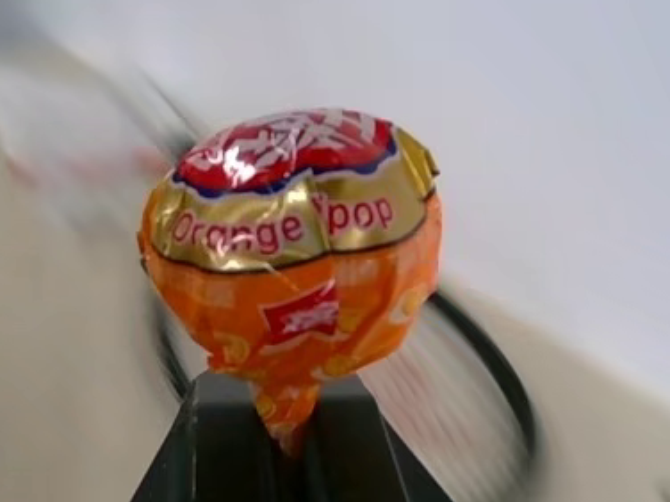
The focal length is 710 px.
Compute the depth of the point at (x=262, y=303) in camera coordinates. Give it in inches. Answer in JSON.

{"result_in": 2.6}

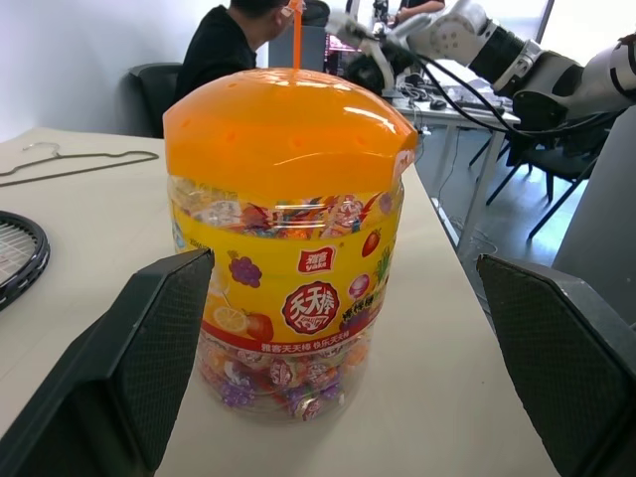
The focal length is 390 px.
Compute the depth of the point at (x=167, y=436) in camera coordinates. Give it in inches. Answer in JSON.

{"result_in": 2.8}

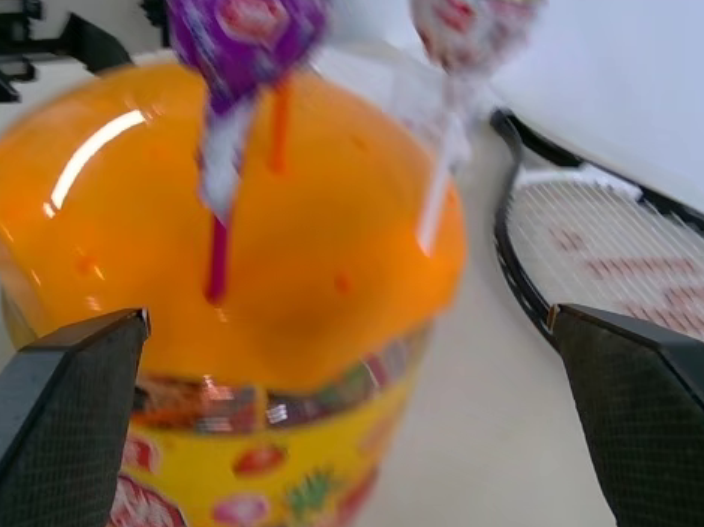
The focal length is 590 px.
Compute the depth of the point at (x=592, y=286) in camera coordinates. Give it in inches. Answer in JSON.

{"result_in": 16.8}

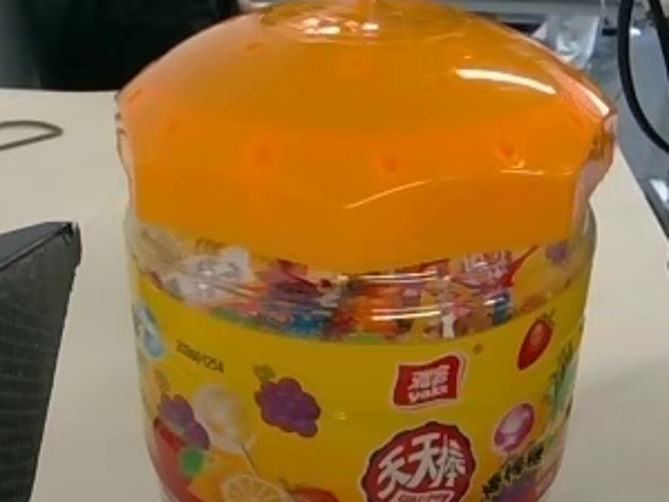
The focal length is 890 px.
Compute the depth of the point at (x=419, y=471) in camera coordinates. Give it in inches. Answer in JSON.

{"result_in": 7.3}

